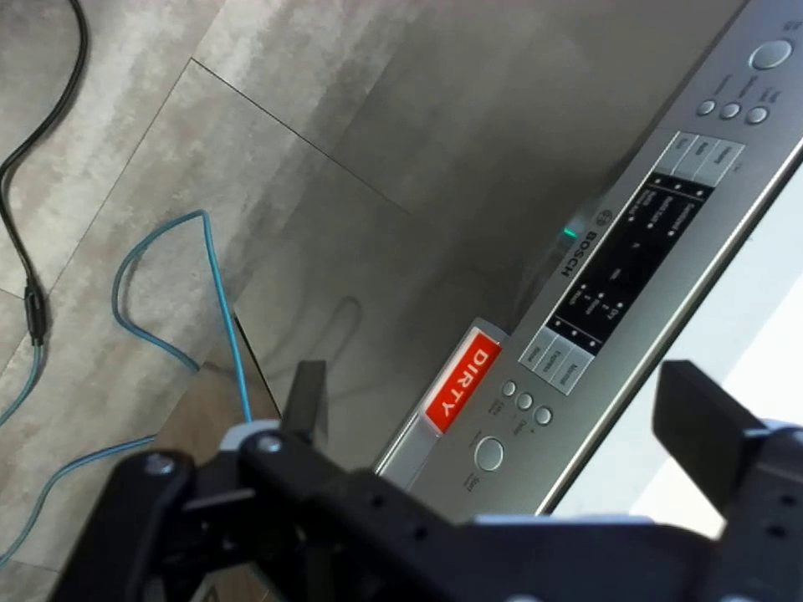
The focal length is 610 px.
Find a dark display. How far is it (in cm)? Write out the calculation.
Location: (644, 235)
Edge pixels: (569, 340), (682, 180)
Span in the image = √((682 − 569)² + (340 − 180)²) = 196 px
True span ≈ 12.0 cm
Distance from the camera = focal length × true span ÷ span in the image = 610 × 12.0 ÷ 196 = 37.3 cm
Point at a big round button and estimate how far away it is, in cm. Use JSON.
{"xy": [770, 55], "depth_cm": 37.0}
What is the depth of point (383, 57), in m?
0.999
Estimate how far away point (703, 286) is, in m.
0.346
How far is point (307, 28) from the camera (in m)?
0.944
